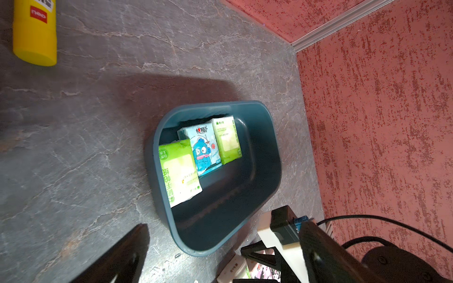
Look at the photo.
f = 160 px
[INFO] fingertip move to the yellow tube: left 16.3 cm, up 11.7 cm and forward 10.6 cm
[INFO] fingertips nearer the pale blue pocket tissue pack near (200, 135) or the light green pack near (183, 187): the light green pack
